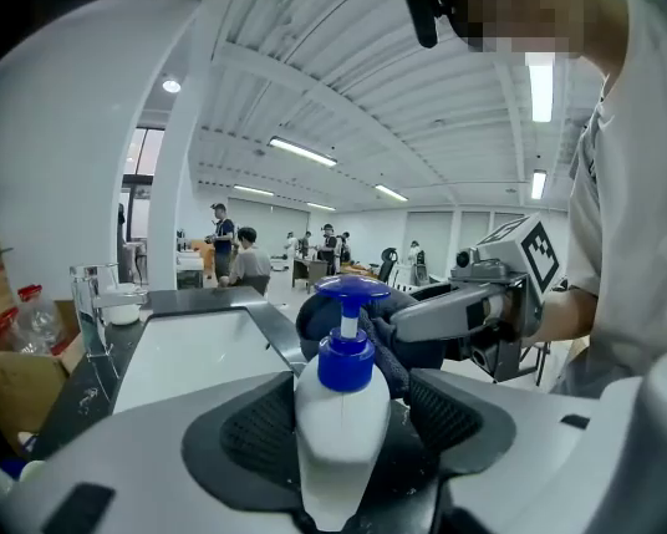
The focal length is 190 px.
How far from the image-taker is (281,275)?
5151mm

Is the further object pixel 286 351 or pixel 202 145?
pixel 202 145

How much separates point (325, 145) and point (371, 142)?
820 millimetres

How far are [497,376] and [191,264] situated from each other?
102.67 inches

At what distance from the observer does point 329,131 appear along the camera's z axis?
105.63 inches

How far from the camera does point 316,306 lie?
162 millimetres

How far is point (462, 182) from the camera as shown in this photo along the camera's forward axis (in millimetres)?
3370

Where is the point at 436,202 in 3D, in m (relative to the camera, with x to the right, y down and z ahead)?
(2.775, -1.827, 4.620)

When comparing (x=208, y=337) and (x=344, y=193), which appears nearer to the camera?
(x=208, y=337)

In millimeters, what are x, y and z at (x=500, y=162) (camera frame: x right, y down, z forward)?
(2750, -1843, 2272)

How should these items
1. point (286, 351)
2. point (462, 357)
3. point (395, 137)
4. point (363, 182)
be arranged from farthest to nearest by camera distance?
point (363, 182) → point (395, 137) → point (286, 351) → point (462, 357)

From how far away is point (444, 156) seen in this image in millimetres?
2684

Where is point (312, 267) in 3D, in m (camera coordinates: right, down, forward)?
(-0.459, -0.002, 4.197)

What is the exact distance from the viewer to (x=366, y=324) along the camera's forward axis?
13.8 cm

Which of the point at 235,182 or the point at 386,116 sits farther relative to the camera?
the point at 235,182

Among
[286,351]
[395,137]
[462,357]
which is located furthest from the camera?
[395,137]

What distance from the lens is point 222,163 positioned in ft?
12.294

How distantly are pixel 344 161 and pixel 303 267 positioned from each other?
252.2 cm

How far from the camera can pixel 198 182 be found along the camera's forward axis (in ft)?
15.062

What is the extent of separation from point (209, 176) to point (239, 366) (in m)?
5.819

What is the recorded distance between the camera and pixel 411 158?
2.858 metres

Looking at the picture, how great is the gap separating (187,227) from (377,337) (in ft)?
20.642

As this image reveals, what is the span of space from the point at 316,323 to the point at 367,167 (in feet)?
14.015
